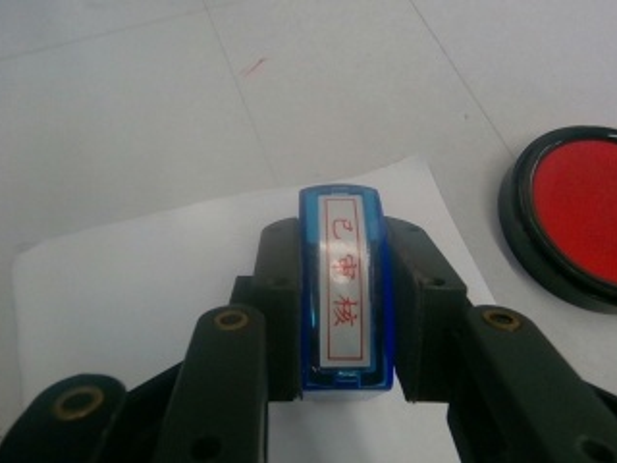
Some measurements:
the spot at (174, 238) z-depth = 14.7 cm
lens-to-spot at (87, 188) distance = 15.5 cm
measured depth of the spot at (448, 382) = 7.6 cm
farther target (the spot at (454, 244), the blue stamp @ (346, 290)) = The spot at (454, 244)
